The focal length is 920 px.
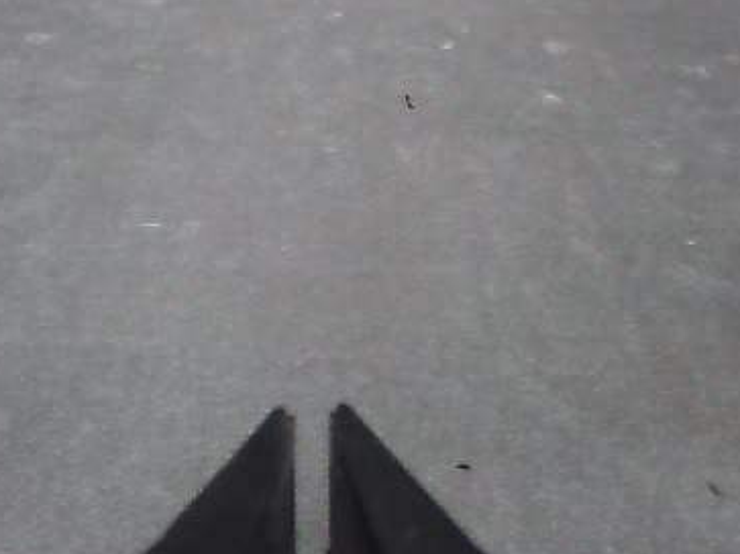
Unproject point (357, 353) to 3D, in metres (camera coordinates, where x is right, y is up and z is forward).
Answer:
(-0.004, -0.026, 0.318)

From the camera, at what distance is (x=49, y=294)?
33.1cm

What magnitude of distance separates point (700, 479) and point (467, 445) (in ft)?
0.221

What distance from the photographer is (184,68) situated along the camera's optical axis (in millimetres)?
496

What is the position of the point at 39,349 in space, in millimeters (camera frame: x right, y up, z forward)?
(-111, -24, 308)

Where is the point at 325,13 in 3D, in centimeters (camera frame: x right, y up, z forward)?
(-2.8, 16.7, 57.5)

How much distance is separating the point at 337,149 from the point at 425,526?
35.2 cm

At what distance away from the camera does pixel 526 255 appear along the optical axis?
0.372 meters

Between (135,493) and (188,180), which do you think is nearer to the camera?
(135,493)

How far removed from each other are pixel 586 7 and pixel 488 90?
0.516ft

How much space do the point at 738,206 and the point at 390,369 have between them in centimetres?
19.5

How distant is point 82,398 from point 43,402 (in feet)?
0.039

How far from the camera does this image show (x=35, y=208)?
37.5 cm

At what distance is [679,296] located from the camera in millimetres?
357

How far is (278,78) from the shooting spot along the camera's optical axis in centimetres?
49.2

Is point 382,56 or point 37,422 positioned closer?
point 37,422

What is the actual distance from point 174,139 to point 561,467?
241 millimetres

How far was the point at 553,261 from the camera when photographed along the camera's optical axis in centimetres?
37.0

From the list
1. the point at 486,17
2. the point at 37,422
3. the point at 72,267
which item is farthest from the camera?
the point at 486,17

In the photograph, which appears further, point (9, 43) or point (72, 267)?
point (9, 43)

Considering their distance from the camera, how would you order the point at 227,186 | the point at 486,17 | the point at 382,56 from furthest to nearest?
the point at 486,17 > the point at 382,56 > the point at 227,186

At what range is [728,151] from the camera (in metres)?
0.456

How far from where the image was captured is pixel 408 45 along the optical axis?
54.0 centimetres
